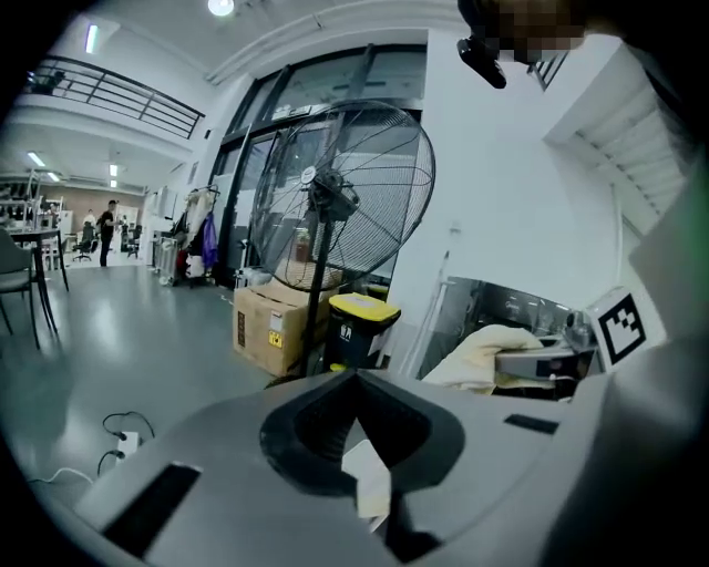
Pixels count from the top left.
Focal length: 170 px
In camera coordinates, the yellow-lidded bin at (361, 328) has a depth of 97 centimetres.
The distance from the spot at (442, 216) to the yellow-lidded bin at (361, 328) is 97 centimetres.
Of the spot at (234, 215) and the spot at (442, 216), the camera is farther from the spot at (234, 215).
